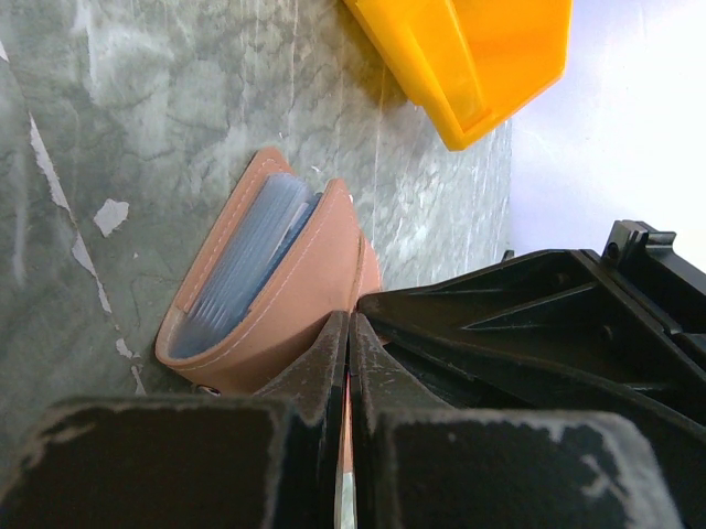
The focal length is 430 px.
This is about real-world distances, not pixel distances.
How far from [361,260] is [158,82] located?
0.087 metres

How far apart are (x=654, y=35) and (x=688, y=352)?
1.882 feet

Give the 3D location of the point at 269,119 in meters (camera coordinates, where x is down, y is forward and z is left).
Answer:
(-0.048, 0.140, 0.027)

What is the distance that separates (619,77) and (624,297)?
0.549 metres

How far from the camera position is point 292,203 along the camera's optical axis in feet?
0.425

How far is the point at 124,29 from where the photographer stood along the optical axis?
9.4 cm

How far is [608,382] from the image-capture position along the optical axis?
4.23 inches

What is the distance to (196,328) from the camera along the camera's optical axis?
0.114 metres

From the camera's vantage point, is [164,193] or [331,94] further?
[331,94]

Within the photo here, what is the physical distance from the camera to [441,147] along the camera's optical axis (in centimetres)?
30.9

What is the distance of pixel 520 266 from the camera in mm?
157

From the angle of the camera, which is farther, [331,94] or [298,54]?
[331,94]

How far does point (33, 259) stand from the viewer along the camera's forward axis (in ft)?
0.271

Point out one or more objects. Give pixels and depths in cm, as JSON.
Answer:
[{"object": "open card holder", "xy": [276, 298], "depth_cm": 11.5}]

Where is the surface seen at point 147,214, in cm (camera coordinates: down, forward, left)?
(-1.3, 10.4, 4.9)

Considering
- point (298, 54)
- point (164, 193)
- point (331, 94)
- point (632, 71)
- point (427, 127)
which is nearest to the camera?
point (164, 193)

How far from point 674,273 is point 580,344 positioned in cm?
3.4

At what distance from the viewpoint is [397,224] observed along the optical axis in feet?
0.812
